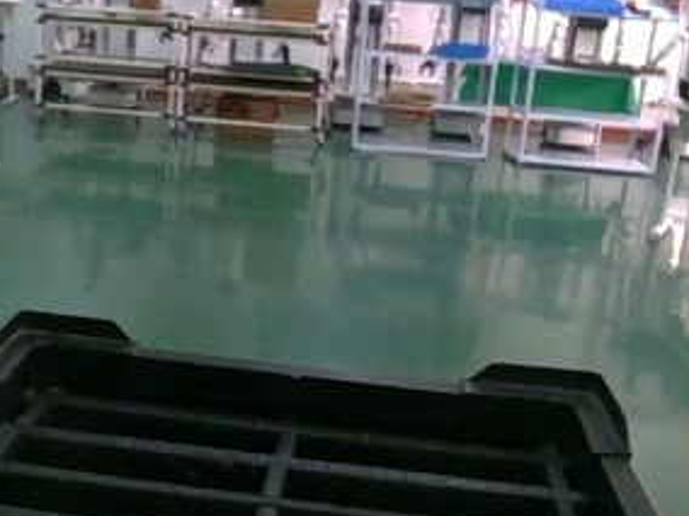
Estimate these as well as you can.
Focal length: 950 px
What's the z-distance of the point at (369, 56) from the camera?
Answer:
Depth: 5858 millimetres.
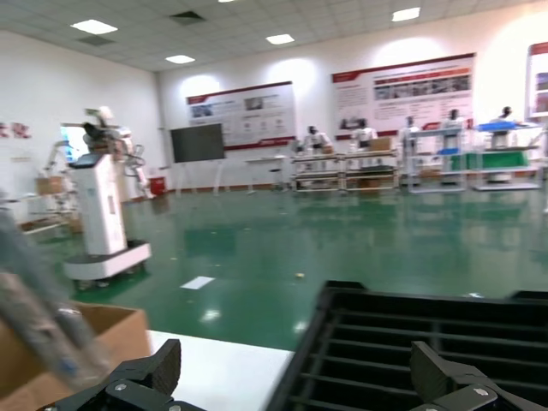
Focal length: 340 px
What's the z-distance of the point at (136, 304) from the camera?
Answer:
Depth: 2611 millimetres.
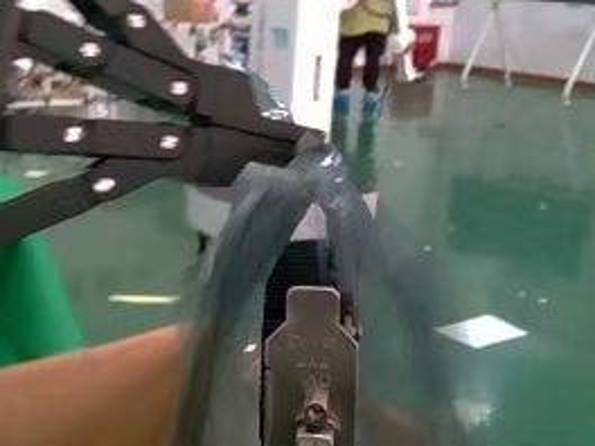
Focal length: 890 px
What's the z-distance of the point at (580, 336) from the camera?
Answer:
Depth: 2912 millimetres.
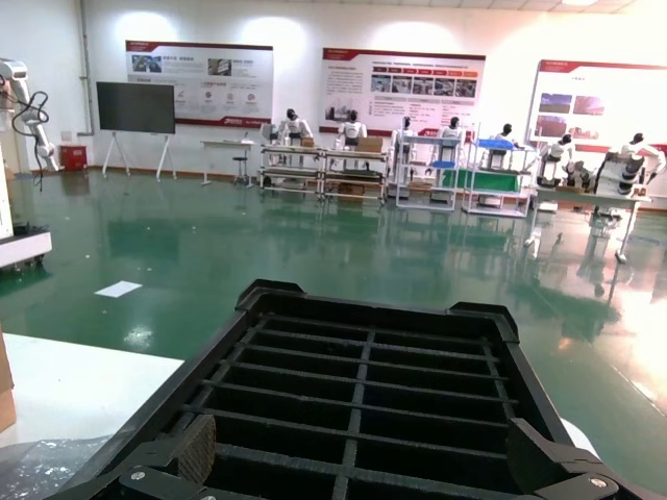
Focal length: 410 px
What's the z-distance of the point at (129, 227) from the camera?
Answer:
Depth: 4009 millimetres.
